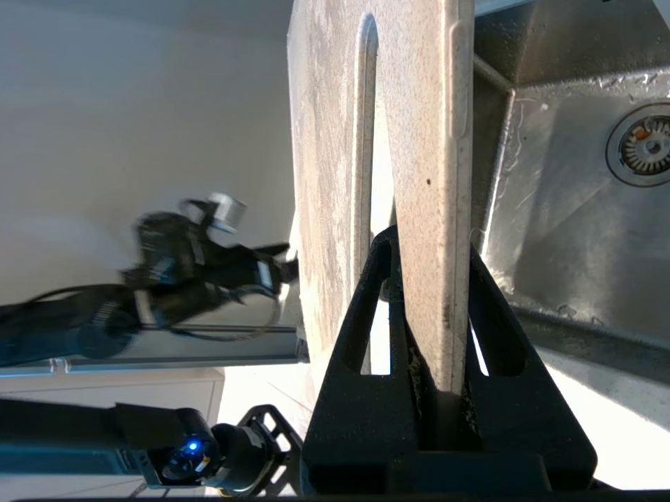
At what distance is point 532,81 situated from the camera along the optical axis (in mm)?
703

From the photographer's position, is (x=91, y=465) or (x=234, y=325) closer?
(x=91, y=465)

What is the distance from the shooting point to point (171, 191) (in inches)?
25.87

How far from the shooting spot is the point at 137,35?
582 mm

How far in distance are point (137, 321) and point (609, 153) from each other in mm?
658

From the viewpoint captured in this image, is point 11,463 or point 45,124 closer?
point 11,463

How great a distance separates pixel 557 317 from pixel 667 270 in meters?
0.157

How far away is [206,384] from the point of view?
242.5cm

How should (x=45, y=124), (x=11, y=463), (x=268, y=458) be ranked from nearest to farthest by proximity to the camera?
(x=11, y=463) → (x=45, y=124) → (x=268, y=458)

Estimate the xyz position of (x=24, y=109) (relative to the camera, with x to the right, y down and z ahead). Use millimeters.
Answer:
(-359, -165, 550)

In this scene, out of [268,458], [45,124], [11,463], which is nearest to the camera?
[11,463]

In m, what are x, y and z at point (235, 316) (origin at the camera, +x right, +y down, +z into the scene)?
(-0.164, 0.109, 0.767)

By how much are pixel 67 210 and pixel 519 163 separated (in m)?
0.663

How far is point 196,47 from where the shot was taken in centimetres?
62.0

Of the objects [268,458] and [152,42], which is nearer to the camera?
[152,42]

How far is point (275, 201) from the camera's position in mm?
741

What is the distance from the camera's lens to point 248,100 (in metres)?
0.678

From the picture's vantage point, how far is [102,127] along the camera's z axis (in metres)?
0.595

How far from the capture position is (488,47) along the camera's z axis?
660 mm

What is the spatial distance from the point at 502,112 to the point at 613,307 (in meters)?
0.365

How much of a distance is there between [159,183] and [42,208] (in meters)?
0.139

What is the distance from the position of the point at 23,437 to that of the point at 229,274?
26.4 centimetres

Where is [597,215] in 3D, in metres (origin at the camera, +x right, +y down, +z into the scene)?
(0.375, -0.052, 0.613)
